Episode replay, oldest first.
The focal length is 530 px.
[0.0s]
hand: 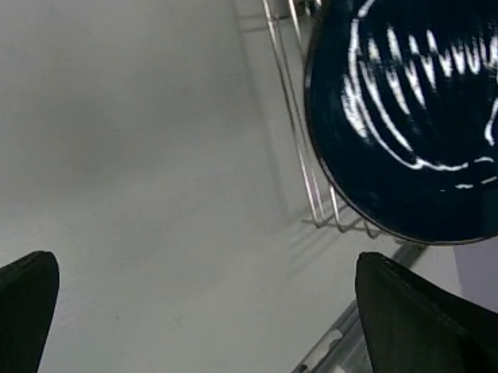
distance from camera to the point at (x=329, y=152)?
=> Around 23.2 cm
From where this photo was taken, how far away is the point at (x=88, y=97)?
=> Around 32.4 cm
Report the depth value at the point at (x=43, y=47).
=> Around 30.1 cm
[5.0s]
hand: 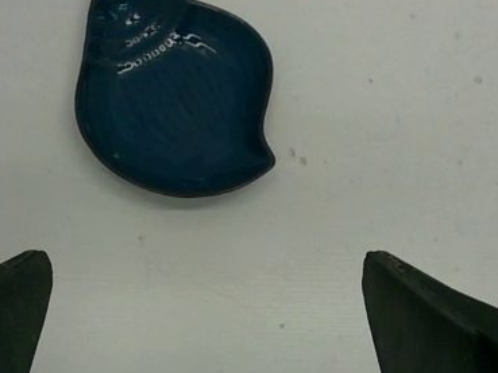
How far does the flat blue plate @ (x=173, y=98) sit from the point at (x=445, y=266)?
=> Around 24.6 cm
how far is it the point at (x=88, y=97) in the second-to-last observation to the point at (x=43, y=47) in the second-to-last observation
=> Around 3.9 cm
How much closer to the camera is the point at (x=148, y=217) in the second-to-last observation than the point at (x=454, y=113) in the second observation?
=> 10.0 cm
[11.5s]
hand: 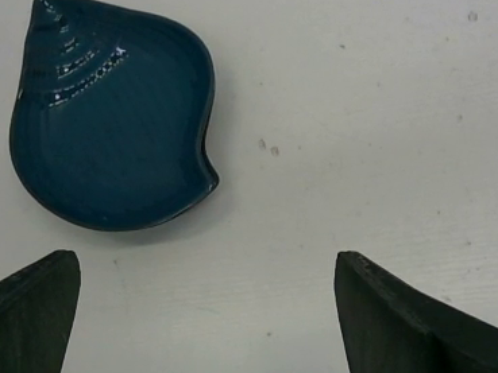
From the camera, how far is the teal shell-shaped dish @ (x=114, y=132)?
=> Around 37.5 cm
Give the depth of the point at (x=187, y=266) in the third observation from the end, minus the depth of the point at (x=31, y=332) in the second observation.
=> 24.6 cm
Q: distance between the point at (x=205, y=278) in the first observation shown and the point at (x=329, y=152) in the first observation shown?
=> Around 19.6 cm
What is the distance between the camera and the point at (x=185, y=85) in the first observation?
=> Around 39.5 cm
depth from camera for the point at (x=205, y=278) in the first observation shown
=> Around 39.6 cm
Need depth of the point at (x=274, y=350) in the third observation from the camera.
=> Around 35.0 cm
